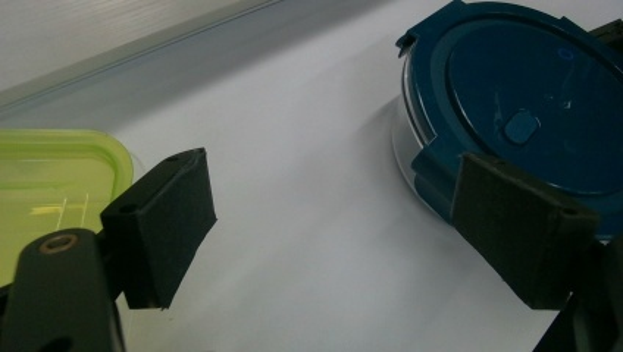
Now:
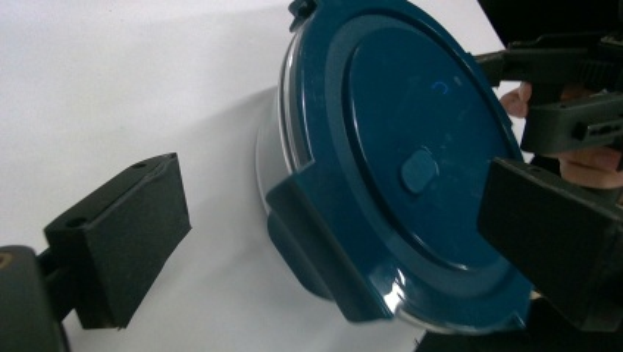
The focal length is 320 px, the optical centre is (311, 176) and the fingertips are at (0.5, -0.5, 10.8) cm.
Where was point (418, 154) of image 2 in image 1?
[517, 116]
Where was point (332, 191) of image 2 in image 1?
[453, 151]
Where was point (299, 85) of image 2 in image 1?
[415, 93]
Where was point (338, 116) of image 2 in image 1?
[447, 105]
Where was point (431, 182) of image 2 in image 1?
[534, 133]
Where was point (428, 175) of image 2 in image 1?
[530, 128]
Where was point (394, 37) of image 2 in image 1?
[483, 34]
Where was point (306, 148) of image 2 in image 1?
[430, 130]
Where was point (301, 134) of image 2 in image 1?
[424, 121]
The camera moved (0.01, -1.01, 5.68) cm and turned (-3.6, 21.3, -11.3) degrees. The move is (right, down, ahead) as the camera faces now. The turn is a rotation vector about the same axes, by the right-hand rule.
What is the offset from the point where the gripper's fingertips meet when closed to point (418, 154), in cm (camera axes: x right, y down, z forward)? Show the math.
Same point in image 1: (517, 116)
Lens distortion: small
Without the rotation = (517, 116) rotated by (3.6, -21.3, 11.3) degrees = (386, 131)
Shift in x = 386 - 418 = -32 px
Pixels from centre = 386 - 311 = 75 px
Depth = (focal length * move right - pixels from centre * move ahead) / shift = (320 * 0.01 - 75 * 5.68) / (-32) = (3.2 - 426) / (-32) = -422.8 / (-32) = 13.2 cm
Right of the camera = (x - centre x) * depth / focal length = (418 - 311) * 13.2 / 320 = 4.4 cm
Down from the camera = (y - centre y) * depth / focal length = (154 - 176) * 13.2 / 320 = -0.9 cm
From the fingertips = (right, down, depth) - fingertips = (4.4, -0.9, 13.2) - (0.5, -0.5, 10.8) = (3.9, -0.4, 2.4) cm
If I closed now, would that point be between the fingertips? no
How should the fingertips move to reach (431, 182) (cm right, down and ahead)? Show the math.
Same point in image 1: (534, 133)
Lens distortion: small
Without the rotation = (534, 133) rotated by (3.6, -21.3, 11.3) degrees = (395, 148)
Shift in x = 395 - 431 = -36 px
Pixels from centre = 395 - 311 = 84 px
Depth = (focal length * move right - pixels from centre * move ahead) / shift = (320 * 0.01 - 84 * 5.68) / (-36) = (3.2 - 477.12) / (-36) = -473.92 / (-36) = 13.2 cm
Right of the camera = (x - centre x) * depth / focal length = (431 - 311) * 13.2 / 320 = 5.0 cm
Down from the camera = (y - centre y) * depth / focal length = (182 - 176) * 13.2 / 320 = 0.2 cm
From the fingertips = (right, down, depth) - fingertips = (5.0, 0.2, 13.2) - (0.5, -0.5, 10.8) = (4.5, 0.7, 2.4) cm
If I closed now, would that point be between the fingertips? no
